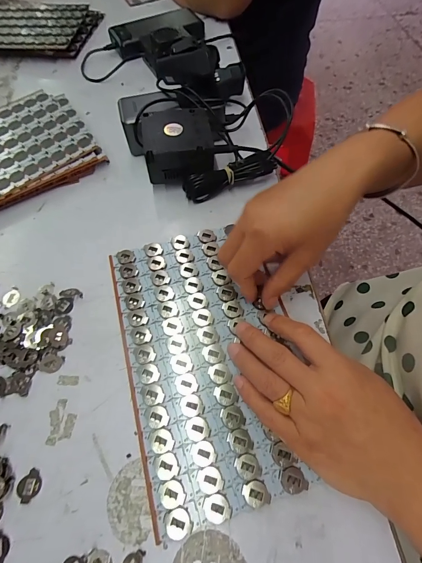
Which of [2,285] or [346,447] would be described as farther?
[2,285]

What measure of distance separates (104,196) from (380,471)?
373 millimetres

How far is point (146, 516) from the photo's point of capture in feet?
0.73

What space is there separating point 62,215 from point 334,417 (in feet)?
1.14

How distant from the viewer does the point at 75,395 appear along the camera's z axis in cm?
26.3

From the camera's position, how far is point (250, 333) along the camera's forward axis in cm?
26.1

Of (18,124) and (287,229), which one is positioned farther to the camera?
(18,124)

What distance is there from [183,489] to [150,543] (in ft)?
0.13

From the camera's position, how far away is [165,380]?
0.865 feet

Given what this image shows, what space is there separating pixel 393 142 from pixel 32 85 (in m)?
0.52

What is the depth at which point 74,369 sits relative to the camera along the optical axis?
0.27 m

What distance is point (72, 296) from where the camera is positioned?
0.30m

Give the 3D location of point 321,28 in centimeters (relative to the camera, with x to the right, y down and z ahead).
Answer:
(70.8, -161.2, 191.1)

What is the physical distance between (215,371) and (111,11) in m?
0.73

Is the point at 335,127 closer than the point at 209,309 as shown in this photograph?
No

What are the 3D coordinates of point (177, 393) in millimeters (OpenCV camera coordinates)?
(-29, 97, 258)

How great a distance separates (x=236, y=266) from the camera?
0.26 m

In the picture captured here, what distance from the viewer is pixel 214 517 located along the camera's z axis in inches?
8.48

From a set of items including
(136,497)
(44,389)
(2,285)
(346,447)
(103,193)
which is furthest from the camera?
(103,193)

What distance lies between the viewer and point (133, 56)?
470 mm

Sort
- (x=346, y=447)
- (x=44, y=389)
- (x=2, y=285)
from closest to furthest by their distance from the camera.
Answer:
(x=346, y=447) < (x=44, y=389) < (x=2, y=285)

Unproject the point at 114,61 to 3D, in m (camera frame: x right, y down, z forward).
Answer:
(-0.160, -0.366, 0.499)

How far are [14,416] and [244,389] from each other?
197 mm
